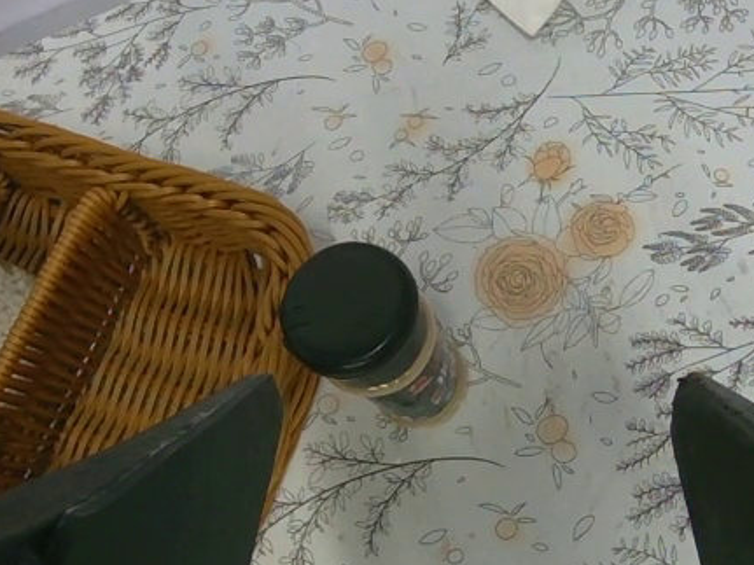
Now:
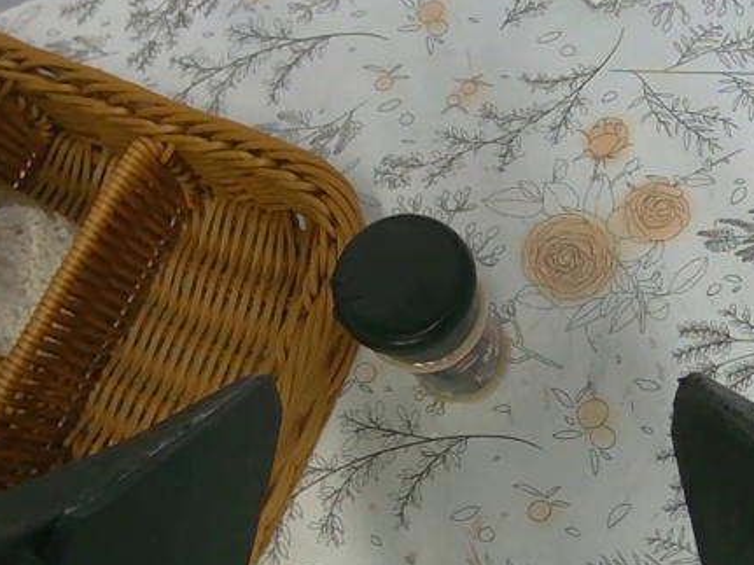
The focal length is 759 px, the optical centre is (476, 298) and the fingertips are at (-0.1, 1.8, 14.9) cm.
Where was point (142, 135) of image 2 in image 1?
[95, 185]
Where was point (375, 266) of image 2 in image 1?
[320, 293]
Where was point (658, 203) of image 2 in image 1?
[603, 221]
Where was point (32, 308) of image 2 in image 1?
out of view
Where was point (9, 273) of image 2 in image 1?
out of view
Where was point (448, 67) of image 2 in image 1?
[394, 103]
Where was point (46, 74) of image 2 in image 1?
out of view
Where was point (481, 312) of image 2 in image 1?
[430, 332]
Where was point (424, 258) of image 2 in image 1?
[367, 281]
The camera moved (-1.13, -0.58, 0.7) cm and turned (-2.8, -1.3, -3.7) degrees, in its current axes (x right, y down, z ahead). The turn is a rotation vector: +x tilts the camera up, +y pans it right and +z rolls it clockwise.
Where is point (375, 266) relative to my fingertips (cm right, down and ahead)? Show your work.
Match in image 1: (320, 293)
Lens distortion: small
Without the rotation = (320, 293) rotated by (2.8, 1.3, 3.7) degrees = (339, 247)
Disparity in x = 339 − 375 = -36 px
Pixels from centre = 339 − 476 = -137 px
Depth = (focal length × move right − pixels from centre × move ahead) ÷ disparity = (759 × (-1.13) − (-137) × 0.7) ÷ (-36) = (-857.67 − (-95.9)) ÷ (-36) = -761.77 ÷ (-36) = 21.2 cm
Right of the camera = (x − centre x) × depth ÷ focal length = (375 − 476) × 21.2 ÷ 759 = -2.8 cm
Down from the camera = (y − centre y) × depth ÷ focal length = (266 − 298) × 21.2 ÷ 759 = -0.9 cm
From the fingertips = (right, down, depth) − fingertips = (-2.8, -0.9, 21.2) − (-0.1, 1.8, 14.9) = (-2.7, -2.7, 6.3) cm
Would the fingertips close on that exact spot? no
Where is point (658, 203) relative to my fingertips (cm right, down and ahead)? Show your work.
Match in image 1: (603, 221)
Lens distortion: small
Without the rotation = (603, 221) rotated by (2.8, 1.3, 3.7) degrees = (628, 192)
Disparity in x = 628 − 658 = -30 px
Pixels from centre = 628 − 476 = 152 px
Depth = (focal length × move right − pixels from centre × move ahead) ÷ disparity = (759 × (-1.13) − 152 × 0.7) ÷ (-30) = (-857.67 − 106.4) ÷ (-30) = -964.07 ÷ (-30) = 32.1 cm
Right of the camera = (x − centre x) × depth ÷ focal length = (658 − 476) × 32.1 ÷ 759 = 7.7 cm
Down from the camera = (y − centre y) × depth ÷ focal length = (203 − 298) × 32.1 ÷ 759 = -4.0 cm
From the fingertips = (right, down, depth) − fingertips = (7.7, -4.0, 32.1) − (-0.1, 1.8, 14.9) = (7.8, -5.8, 17.2) cm
Would the fingertips close on that exact spot? no
